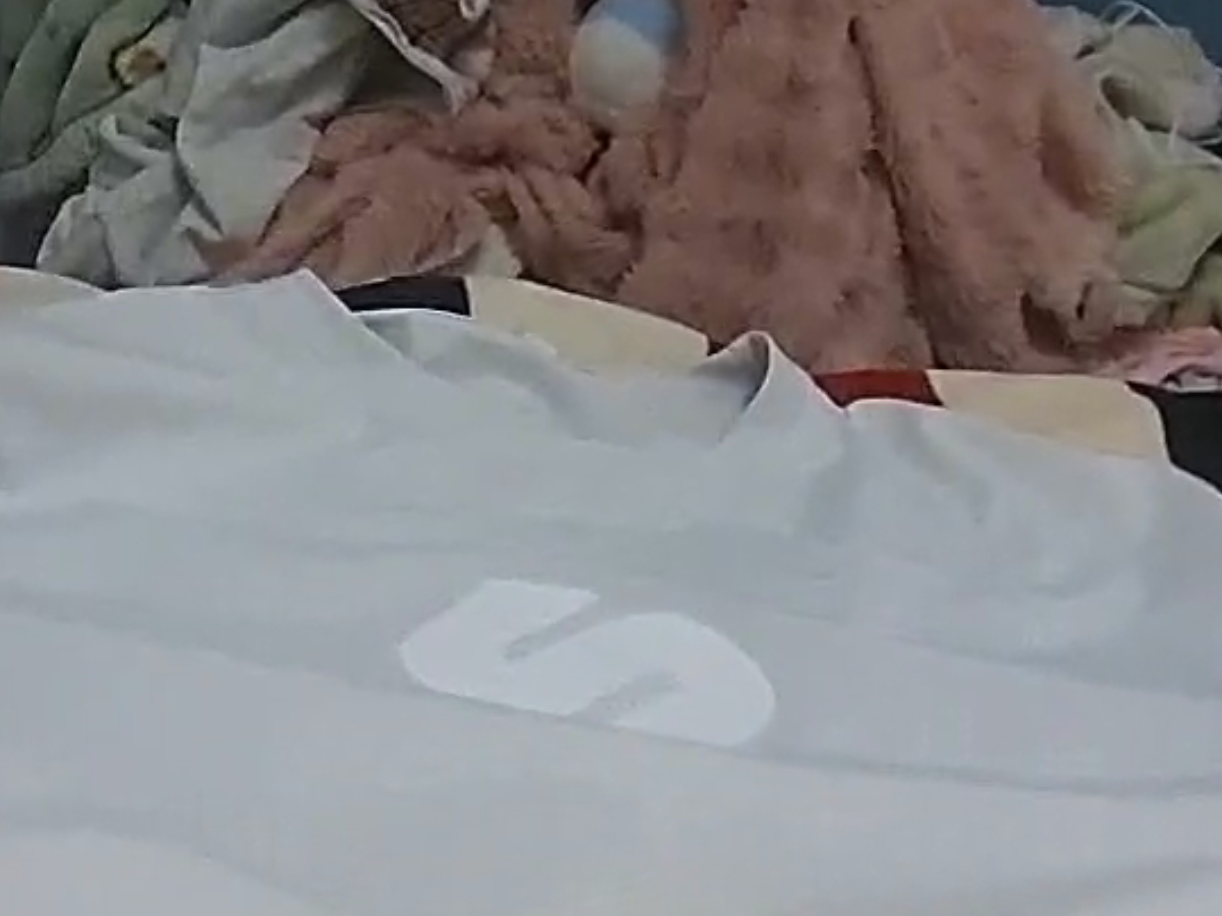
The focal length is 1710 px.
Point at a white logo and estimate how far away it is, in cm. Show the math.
Location: (590, 663)
Endpoints: (417, 627), (772, 690)
Apparent size = sqrt((772 - 417)**2 + (690 - 627)**2) = 361 px
Real size ~ 10.1 cm
Distance from the camera = focal length * real size / apparent size = 1710 * 10.1 / 361 = 47.8 cm
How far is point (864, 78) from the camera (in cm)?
111.6
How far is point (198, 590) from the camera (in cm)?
47.9
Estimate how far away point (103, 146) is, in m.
1.355
